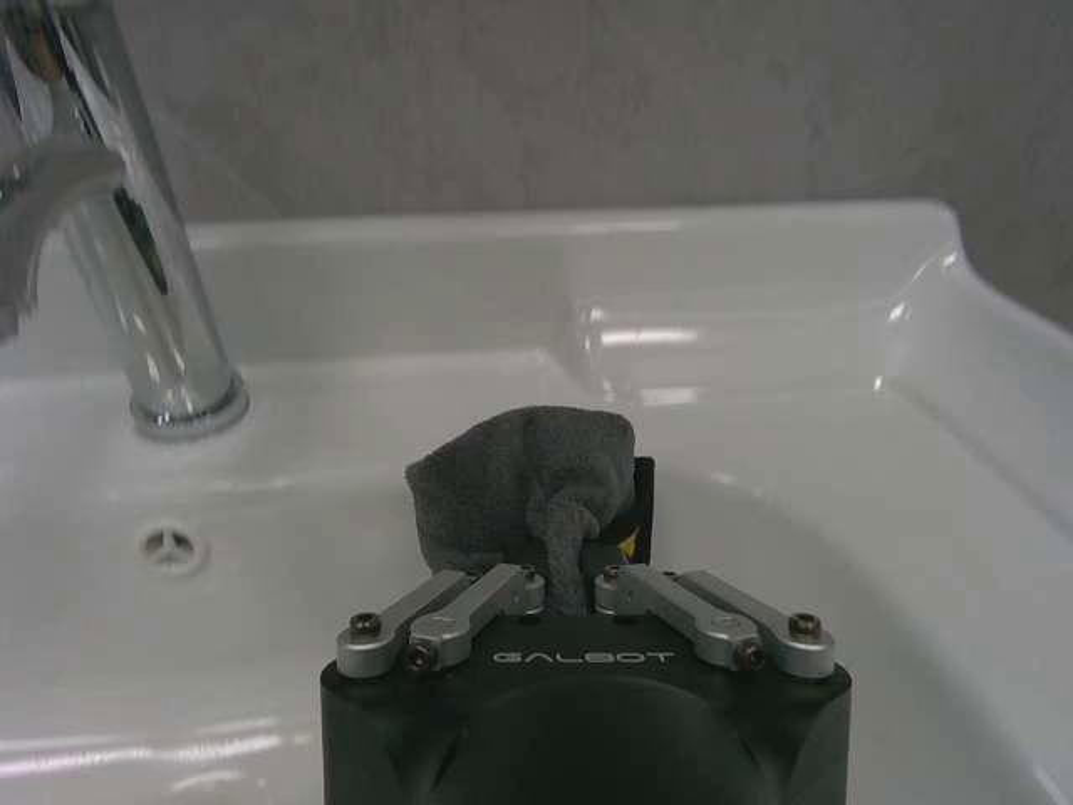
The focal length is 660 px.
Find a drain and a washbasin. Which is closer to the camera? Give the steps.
Drain: at (170, 549), depth ≈ 26.6 cm
Washbasin: at (850, 415), depth ≈ 31.9 cm
Depths: 26.6 < 31.9
Answer: drain
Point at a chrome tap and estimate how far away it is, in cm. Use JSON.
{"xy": [88, 175], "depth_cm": 21.2}
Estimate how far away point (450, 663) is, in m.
0.121
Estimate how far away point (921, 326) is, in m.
0.345
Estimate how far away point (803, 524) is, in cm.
27.9
